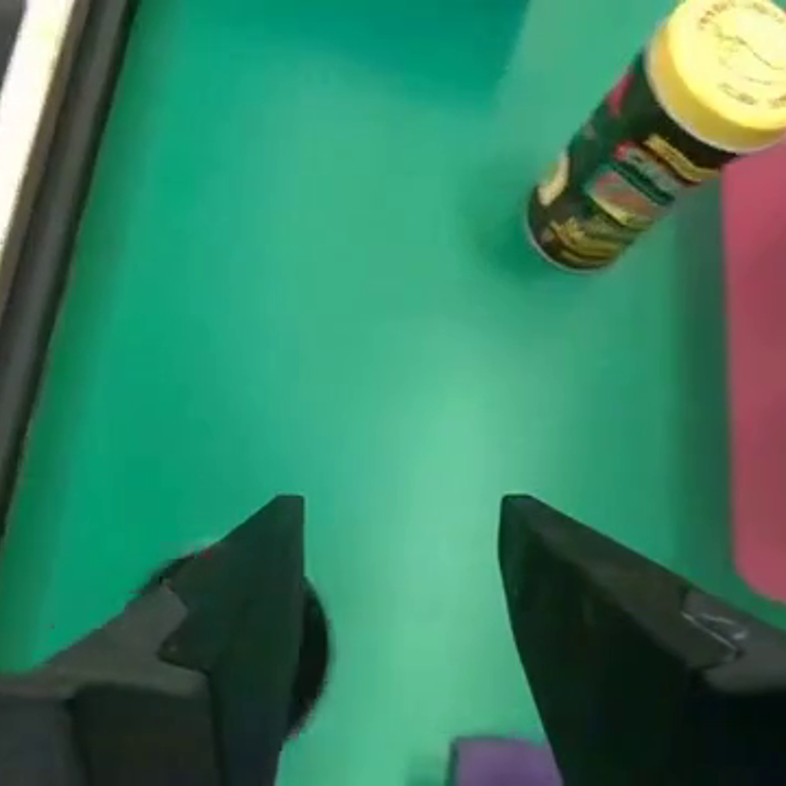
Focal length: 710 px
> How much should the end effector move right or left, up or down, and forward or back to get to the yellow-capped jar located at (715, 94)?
3.8 inches right / 2.7 inches up / 4.8 inches forward
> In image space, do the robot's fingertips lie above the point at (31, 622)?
yes
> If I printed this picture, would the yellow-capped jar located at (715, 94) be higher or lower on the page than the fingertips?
higher
